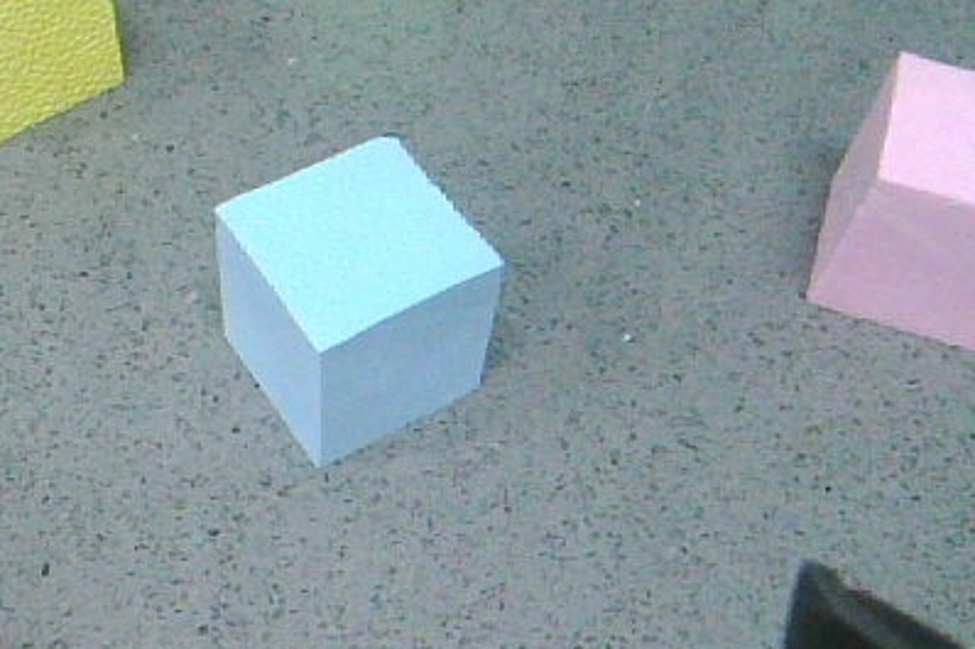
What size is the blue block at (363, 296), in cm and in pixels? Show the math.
Real size ≈ 8.2 cm
Endpoints: (301, 169), (421, 415)
Size in pixels = √((421 − 301)² + (415 − 169)²) = 274 px
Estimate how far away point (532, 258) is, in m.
0.408
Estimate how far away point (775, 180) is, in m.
0.431
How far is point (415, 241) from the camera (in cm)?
33.1
